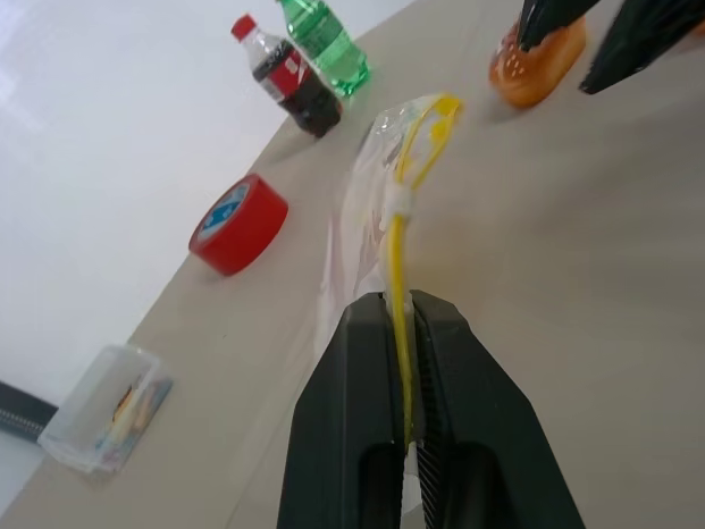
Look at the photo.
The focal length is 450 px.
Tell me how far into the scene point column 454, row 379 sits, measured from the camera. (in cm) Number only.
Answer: 6.7
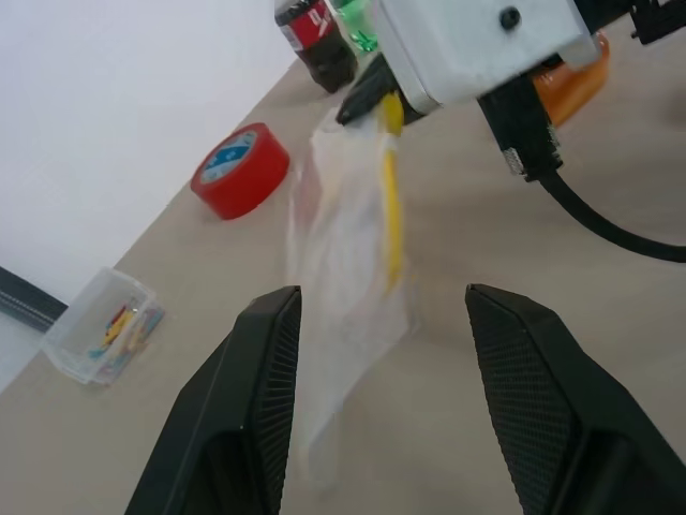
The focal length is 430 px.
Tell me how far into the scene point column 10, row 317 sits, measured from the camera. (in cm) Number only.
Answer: 71.4
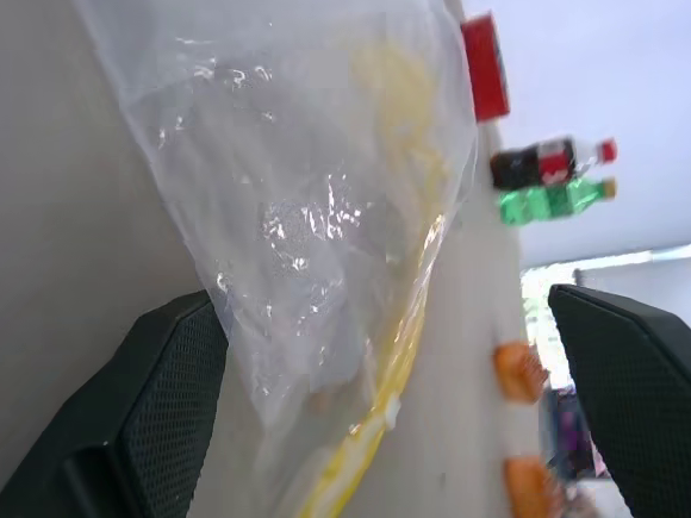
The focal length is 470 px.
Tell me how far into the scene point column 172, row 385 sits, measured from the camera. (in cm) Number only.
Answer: 6.9
